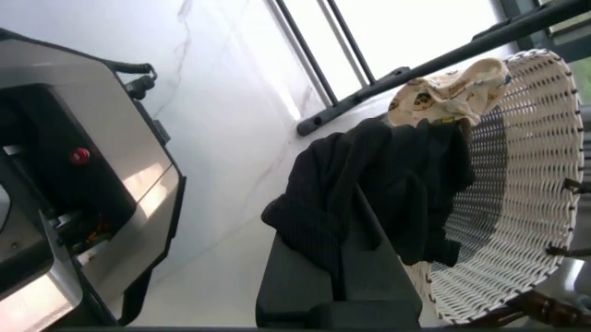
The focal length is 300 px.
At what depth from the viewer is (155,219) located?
0.56m

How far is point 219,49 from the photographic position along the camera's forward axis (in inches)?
31.82

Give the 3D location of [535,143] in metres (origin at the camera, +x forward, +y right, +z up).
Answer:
(0.632, 0.517, 0.049)

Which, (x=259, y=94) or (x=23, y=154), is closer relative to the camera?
(x=23, y=154)

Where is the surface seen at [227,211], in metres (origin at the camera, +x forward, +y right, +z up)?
(0.832, -0.184, -0.126)

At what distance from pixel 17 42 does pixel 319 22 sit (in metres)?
0.69

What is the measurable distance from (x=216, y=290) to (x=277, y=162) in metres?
0.40

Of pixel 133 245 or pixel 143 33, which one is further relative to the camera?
pixel 143 33

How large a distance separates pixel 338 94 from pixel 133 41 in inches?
22.41

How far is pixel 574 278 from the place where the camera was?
1178 mm

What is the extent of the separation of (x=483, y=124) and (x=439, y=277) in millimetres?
385

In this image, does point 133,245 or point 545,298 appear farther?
point 545,298

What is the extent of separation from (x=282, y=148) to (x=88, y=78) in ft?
1.60

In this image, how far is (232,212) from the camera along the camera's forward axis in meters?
0.83

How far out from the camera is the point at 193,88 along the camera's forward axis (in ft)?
2.61

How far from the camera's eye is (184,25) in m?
0.78

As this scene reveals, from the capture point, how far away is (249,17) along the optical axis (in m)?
0.83

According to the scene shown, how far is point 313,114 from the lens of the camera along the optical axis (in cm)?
88.3

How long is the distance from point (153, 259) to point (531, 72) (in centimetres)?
83.4

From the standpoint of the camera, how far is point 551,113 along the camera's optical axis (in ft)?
1.96

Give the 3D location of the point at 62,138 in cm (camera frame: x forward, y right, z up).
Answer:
(50.1, -39.2, 4.7)
